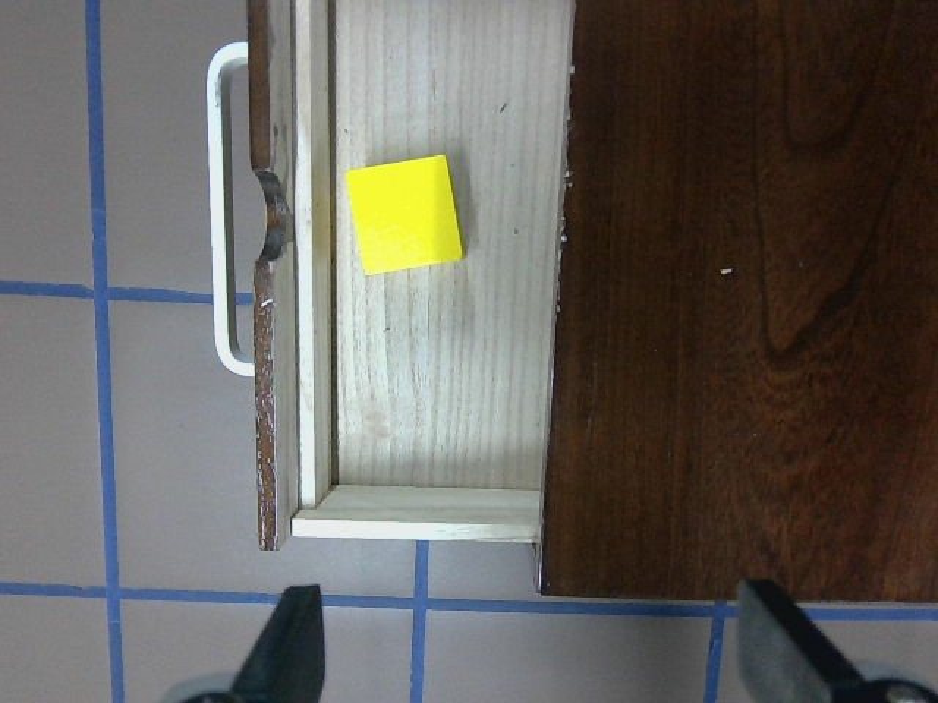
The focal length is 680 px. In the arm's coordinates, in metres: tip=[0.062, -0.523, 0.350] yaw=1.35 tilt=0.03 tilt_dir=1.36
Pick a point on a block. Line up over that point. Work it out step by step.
Block: at (405, 220)
Spot straight below the gripper: (486, 408)
Error right in the picture ≈ -0.039 m
Error up in the picture ≈ 0.103 m
Picture right, in the arm's axes = (cos(yaw), sin(yaw)) = (cos(1.35), sin(1.35)) = (0.219, 0.976)
Picture up, in the arm's axes = (-sin(yaw), cos(yaw)) = (-0.976, 0.219)
Move = error right × picture right + error up × picture up = -0.039 × (0.219, 0.976) + 0.103 × (-0.976, 0.219) = (-0.109, -0.016) m
Target = tip + move = (0.062, -0.523) + (-0.109, -0.016) = (-0.047, -0.539) m
Distance to move = √((-0.109)² + (-0.016)²) = 0.110 m
Lined up to begin with (within 0.02 m)? 0.110 ≥ 0.02, so no
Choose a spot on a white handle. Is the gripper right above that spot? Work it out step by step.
White handle: at (229, 57)
Spot straight below the gripper: (486, 408)
Error right in the picture ≈ -0.124 m
Error up in the picture ≈ 0.185 m
Picture right, in the arm's axes = (cos(yaw), sin(yaw)) = (cos(1.35), sin(1.35)) = (0.219, 0.976)
Picture up, in the arm's axes = (-sin(yaw), cos(yaw)) = (-0.976, 0.219)
Move = error right × picture right + error up × picture up = -0.124 × (0.219, 0.976) + 0.185 × (-0.976, 0.219) = (-0.208, -0.081) m
Target = tip + move = (0.062, -0.523) + (-0.208, -0.081) = (-0.146, -0.604) m
Distance to move = √((-0.208)² + (-0.081)²) = 0.223 m
Lined up (within 0.02 m)? 0.223 ≥ 0.02, so no
